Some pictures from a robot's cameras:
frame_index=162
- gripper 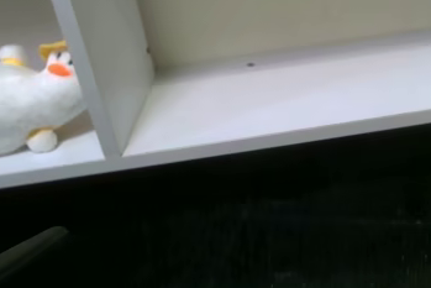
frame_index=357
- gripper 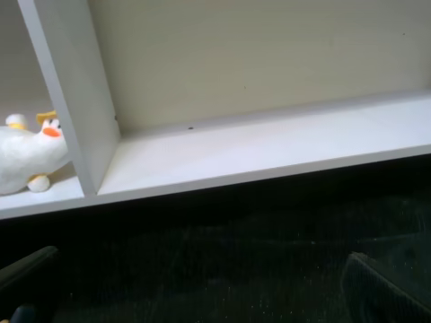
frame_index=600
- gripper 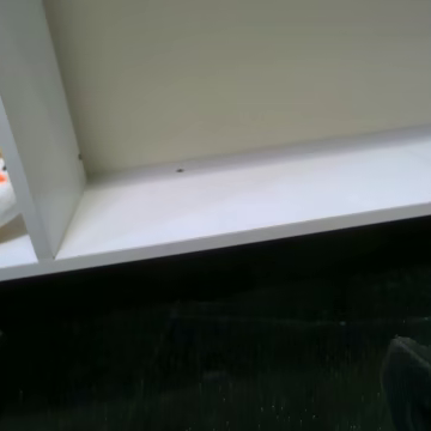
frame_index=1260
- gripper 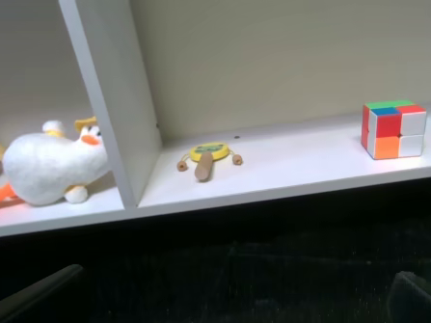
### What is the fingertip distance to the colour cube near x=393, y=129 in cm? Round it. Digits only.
29

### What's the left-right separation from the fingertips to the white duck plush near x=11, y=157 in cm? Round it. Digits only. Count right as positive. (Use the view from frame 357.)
-20

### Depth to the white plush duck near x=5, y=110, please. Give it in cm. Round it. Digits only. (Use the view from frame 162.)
30

